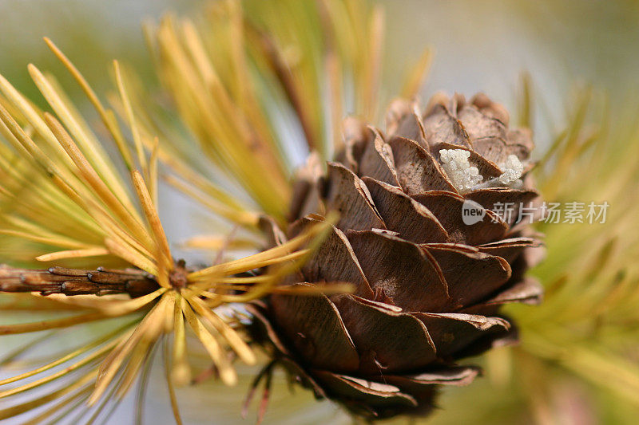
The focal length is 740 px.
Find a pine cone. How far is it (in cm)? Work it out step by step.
Location: (407, 257)
Edges: (338, 400), (484, 96)
Span in pixels = √((484 − 338)² + (400 − 96)²) = 337 px
Actual span ≈ 3.0 cm
Distance = focal length × actual span / span in pixels = 740 × 3.0 / 337 = 6.6 cm
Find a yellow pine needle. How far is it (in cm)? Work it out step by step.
Location: (81, 134)
Edges: (29, 64), (132, 207)
Span in pixels = √((132 − 29)² + (207 − 64)²) = 176 px
Actual span ≈ 1.6 cm
Distance = focal length × actual span / span in pixels = 740 × 1.6 / 176 = 6.7 cm
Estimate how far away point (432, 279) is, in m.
0.063
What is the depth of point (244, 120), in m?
0.086
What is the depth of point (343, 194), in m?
0.068
